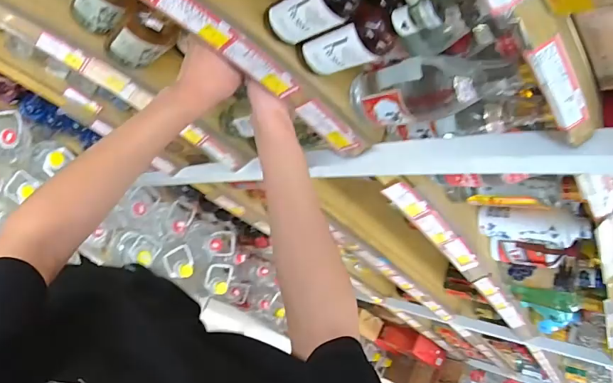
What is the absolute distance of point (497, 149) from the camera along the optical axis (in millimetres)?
442

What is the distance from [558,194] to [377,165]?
0.28 m

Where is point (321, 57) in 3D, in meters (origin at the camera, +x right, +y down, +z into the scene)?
(0.023, -0.143, 0.461)

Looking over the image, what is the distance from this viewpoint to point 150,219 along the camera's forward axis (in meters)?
1.33

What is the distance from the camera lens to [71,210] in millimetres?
371

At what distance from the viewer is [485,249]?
0.81m

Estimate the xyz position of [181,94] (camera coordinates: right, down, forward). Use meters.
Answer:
(-0.140, -0.114, 0.483)

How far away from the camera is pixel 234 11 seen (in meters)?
0.44

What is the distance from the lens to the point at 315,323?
1.539ft

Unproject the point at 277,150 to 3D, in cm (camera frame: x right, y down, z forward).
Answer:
(-3.3, -4.7, 50.9)

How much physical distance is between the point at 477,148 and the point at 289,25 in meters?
0.24

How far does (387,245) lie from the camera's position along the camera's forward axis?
3.452 feet

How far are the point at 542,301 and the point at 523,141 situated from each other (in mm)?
628

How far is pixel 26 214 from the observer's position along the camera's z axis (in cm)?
34.0

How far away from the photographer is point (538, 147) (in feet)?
1.31
